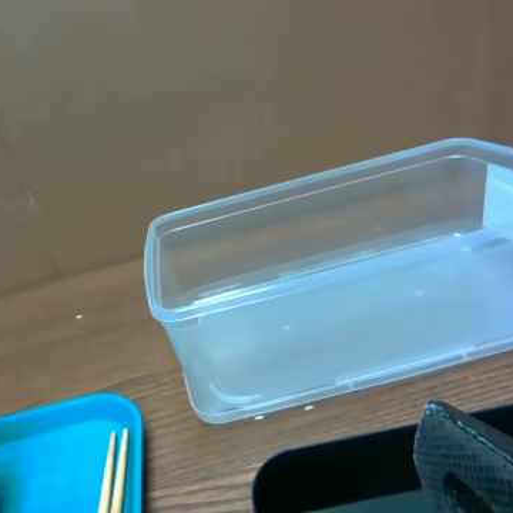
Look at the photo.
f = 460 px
Right or left: which way to slide the gripper toward the wooden chopstick @ column 110, row 453?
Left
wrist cam: the wooden chopstick @ column 110, row 453 above or below the jaws' center line, how far
Use mm.
198 millimeters down
What distance is the wooden chopstick @ column 110, row 453 from the camera at (mm)?
333 millimeters
